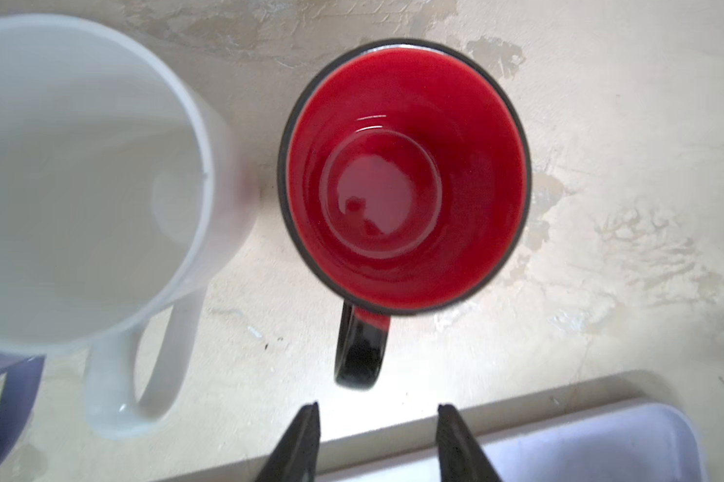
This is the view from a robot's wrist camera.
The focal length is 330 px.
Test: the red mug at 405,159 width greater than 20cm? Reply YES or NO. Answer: NO.
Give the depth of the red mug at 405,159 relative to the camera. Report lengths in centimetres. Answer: 19.3cm.
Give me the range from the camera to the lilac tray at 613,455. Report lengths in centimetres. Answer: 20.6cm.
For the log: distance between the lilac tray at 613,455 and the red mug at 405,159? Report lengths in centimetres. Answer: 21.8cm.
